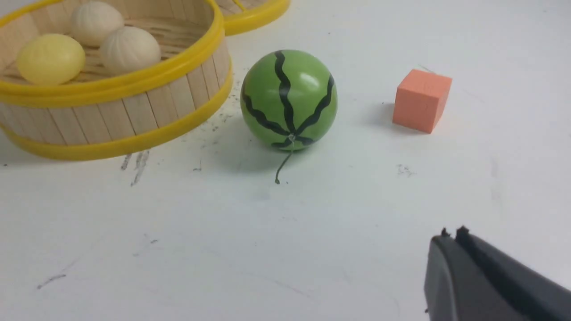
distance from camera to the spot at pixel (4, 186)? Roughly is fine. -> Approximately 12in.
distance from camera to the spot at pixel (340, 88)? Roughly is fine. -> Approximately 15in.
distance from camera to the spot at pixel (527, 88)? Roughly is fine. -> Approximately 15in.
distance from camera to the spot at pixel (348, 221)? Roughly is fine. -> Approximately 11in.
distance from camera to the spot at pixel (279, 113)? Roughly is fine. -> Approximately 11in.
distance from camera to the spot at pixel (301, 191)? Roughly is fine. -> Approximately 12in.
